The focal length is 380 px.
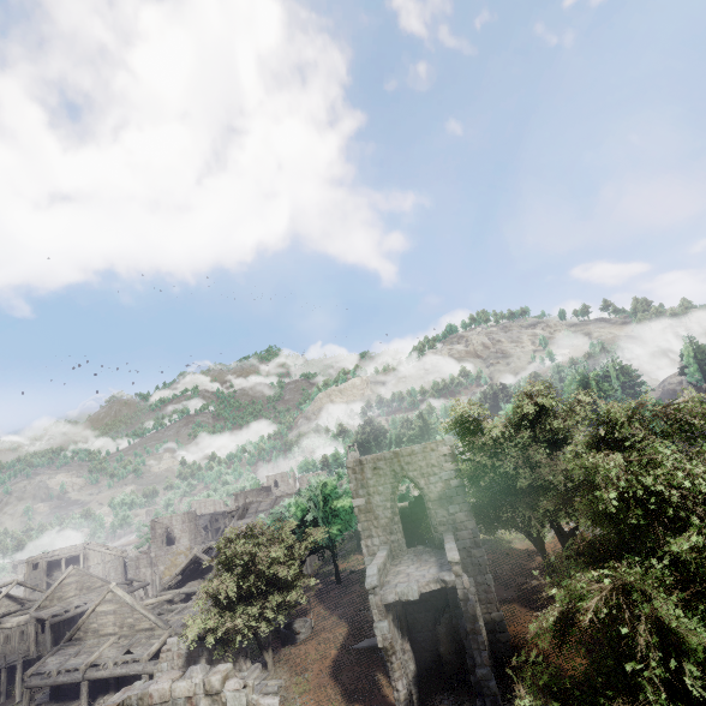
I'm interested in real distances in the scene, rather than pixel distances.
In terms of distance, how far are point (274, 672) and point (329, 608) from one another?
7143mm

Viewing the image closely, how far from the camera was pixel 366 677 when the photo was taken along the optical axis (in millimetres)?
18345

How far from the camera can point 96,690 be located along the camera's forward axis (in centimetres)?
2391

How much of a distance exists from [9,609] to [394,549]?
54092 millimetres

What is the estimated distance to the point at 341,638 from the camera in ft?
71.5

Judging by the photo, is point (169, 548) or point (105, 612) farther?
point (169, 548)

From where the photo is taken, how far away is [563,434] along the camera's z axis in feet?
63.2

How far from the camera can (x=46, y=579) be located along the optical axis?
54.1m

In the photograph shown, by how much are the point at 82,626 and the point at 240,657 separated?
49.7 ft

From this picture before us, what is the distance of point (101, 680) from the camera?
2389 centimetres

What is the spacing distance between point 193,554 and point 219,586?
19490 millimetres

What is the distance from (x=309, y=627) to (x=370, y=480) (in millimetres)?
10894

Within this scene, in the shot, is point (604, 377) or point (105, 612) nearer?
point (105, 612)

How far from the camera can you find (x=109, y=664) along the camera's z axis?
22154 millimetres

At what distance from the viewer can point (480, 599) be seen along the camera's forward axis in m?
18.6

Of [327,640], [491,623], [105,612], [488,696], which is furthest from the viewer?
[105,612]

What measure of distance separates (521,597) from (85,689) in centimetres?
2641

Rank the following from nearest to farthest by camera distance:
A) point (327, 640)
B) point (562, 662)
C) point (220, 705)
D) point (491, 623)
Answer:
point (220, 705), point (562, 662), point (491, 623), point (327, 640)

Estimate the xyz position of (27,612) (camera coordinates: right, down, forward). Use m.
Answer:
(-34.04, 27.51, 38.59)

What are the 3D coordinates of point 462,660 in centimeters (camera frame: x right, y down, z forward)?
(488, 1385, 1687)

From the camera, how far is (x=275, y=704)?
10049 mm

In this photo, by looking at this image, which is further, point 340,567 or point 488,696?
point 340,567

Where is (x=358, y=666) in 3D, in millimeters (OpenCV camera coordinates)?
(270, 16155, 19160)
